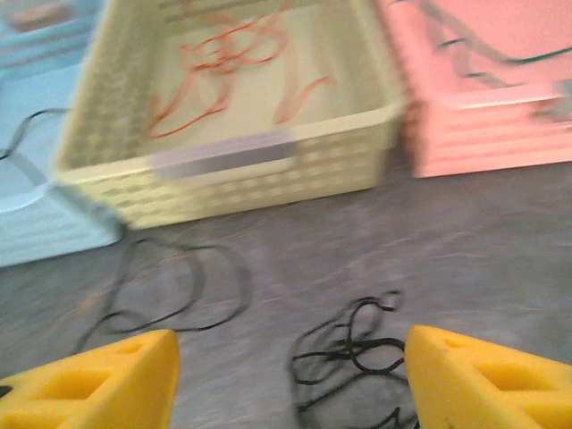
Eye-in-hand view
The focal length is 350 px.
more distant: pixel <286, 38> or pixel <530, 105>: pixel <286, 38>
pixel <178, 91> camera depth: 35.4 centimetres
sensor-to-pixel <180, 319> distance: 23.6 centimetres
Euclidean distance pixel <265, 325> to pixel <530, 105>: 19.8 centimetres
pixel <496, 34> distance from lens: 32.0 centimetres
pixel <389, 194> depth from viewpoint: 25.7 centimetres
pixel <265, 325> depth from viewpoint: 22.3 centimetres
